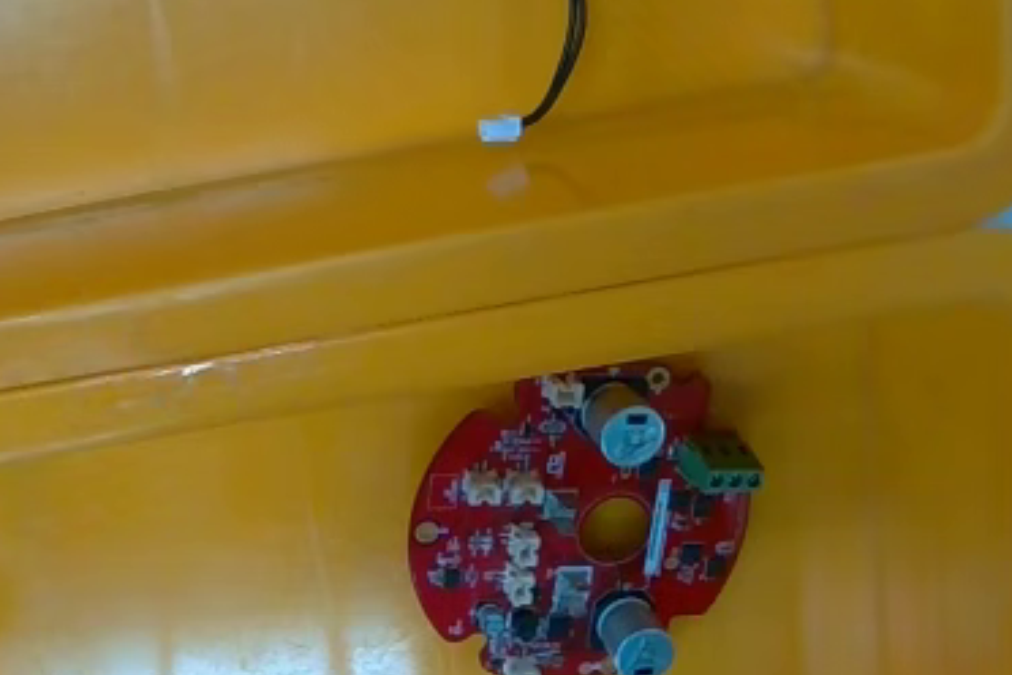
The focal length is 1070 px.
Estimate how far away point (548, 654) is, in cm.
28.4
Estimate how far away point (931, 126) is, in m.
0.199
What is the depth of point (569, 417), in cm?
26.4
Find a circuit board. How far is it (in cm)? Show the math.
Pixel: (504, 534)
Opposite edges: (413, 583), (692, 483)
Size in pixels = √((692 - 413)² + (583 - 483)²) = 296 px
True size ≈ 7.6 cm
Distance = focal length · true size / size in pixels = 1070 · 7.6 / 296 = 27.5 cm
